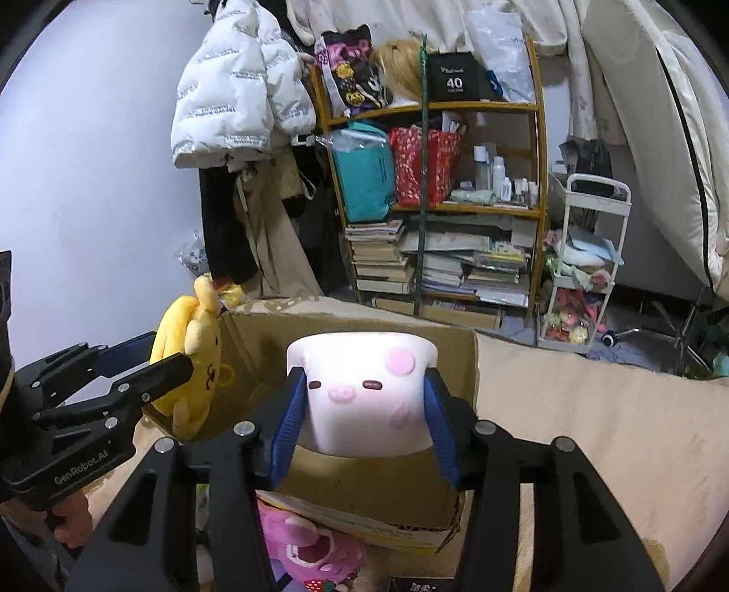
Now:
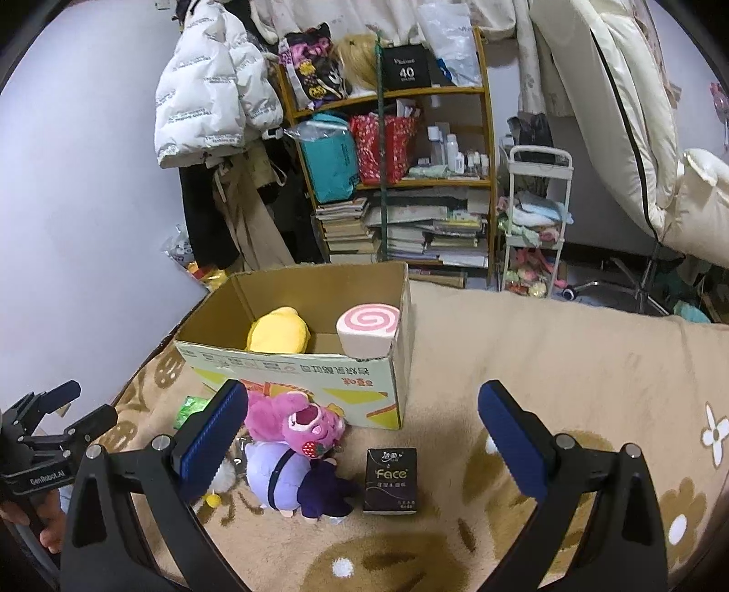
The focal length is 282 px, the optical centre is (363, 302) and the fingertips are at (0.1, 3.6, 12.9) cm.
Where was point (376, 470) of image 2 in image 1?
out of view
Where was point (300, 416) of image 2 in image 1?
[304, 552]
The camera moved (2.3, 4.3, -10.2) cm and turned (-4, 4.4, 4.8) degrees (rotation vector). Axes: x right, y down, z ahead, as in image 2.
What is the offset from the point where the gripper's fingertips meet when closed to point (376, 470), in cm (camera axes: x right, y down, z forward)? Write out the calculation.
Match in image 1: out of view, so can't triangulate
Depth ≈ 22.3 cm
Right of the camera ≈ 1.2 cm
Down from the camera ≈ 15.3 cm
Offset = (right, down, depth) - fingertips = (1.2, 15.3, 22.3) - (0.1, 3.6, 12.9) = (1.1, 11.7, 9.4) cm
Would closing now pinch that exact spot? no
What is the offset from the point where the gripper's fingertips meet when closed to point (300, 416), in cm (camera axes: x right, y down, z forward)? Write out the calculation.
Match in image 1: (304, 552)
Lens distortion: too large to triangulate
Depth ≈ 23.1 cm
Right of the camera ≈ -5.6 cm
Down from the camera ≈ 10.1 cm
Offset = (right, down, depth) - fingertips = (-5.6, 10.1, 23.1) - (0.1, 3.6, 12.9) = (-5.7, 6.5, 10.2) cm
Would closing now pinch that exact spot? no
